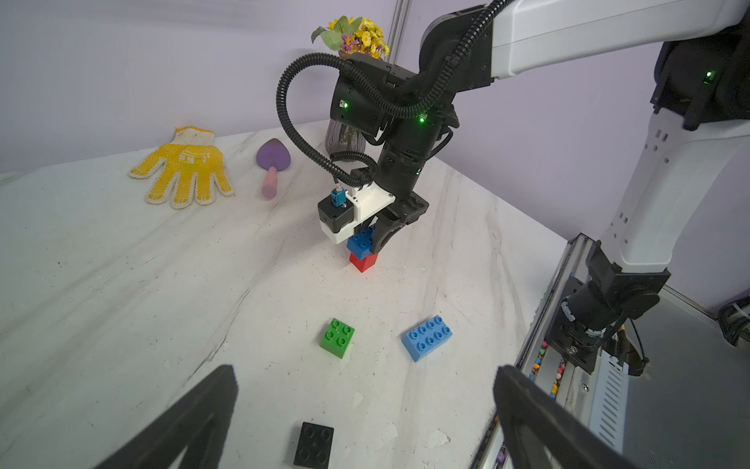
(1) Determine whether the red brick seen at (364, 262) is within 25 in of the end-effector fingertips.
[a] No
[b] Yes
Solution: b
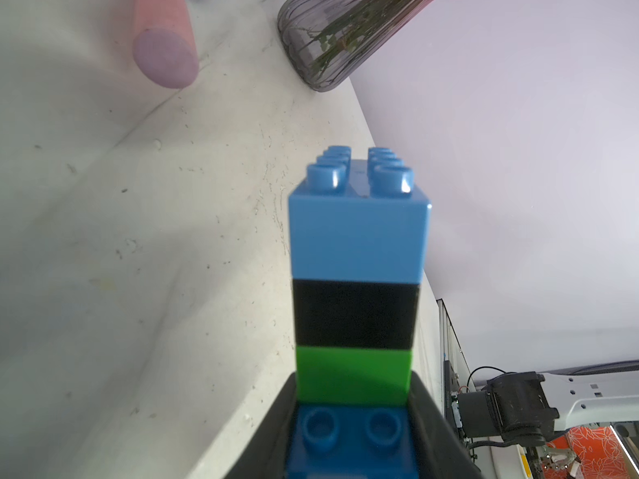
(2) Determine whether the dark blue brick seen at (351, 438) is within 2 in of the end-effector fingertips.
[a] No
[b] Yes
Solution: b
